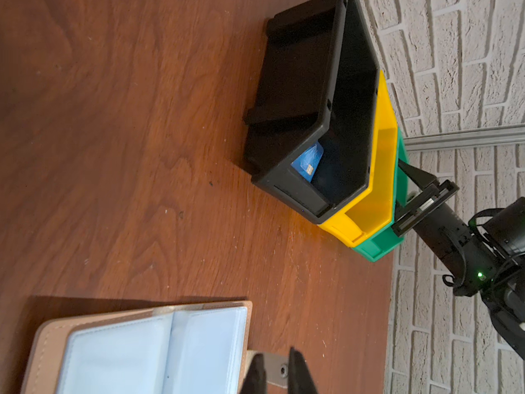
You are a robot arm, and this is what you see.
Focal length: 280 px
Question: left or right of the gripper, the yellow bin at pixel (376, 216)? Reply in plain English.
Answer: The yellow bin? right.

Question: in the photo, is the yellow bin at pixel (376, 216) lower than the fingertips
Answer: No.

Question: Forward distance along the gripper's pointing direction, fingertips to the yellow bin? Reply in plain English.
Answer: 28.3 centimetres forward.

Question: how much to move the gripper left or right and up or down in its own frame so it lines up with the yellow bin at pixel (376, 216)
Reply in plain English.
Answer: Go 13.6 centimetres right and 11.1 centimetres down.

